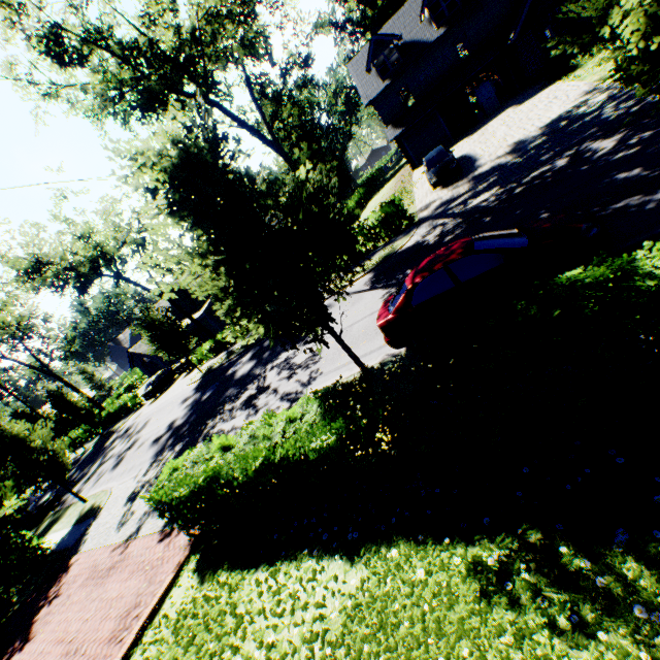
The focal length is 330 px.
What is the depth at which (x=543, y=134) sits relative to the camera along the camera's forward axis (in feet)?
52.3

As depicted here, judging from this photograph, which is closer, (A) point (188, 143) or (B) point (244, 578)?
(A) point (188, 143)

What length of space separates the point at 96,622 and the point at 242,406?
23.7 feet

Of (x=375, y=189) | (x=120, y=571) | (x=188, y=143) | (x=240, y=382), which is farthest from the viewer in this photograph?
(x=375, y=189)

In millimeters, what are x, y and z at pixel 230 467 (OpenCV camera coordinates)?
(-1917, 2651, 6355)

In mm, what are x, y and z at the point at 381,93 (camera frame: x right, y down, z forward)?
(4300, -19936, 27797)

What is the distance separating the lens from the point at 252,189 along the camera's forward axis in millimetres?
5770

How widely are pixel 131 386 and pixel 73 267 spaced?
34879 millimetres

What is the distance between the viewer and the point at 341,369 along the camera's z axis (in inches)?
412

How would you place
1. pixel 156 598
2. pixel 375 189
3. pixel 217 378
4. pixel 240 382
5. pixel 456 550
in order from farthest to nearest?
pixel 375 189 > pixel 217 378 > pixel 240 382 > pixel 156 598 > pixel 456 550

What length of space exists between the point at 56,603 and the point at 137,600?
535cm

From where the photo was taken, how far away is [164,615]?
6.58 meters

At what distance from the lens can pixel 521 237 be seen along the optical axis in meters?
6.87

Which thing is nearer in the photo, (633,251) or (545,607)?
(545,607)

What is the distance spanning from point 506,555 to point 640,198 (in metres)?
8.26

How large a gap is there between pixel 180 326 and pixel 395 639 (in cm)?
2467

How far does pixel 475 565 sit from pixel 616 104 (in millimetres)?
17348

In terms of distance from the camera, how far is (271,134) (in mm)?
21875

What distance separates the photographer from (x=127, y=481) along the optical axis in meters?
16.2

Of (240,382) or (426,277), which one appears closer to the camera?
(426,277)

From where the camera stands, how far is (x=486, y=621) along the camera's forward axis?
3.20 metres

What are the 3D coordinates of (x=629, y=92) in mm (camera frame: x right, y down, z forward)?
(11667, -9257, 12852)

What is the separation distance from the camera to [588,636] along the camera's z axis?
274cm
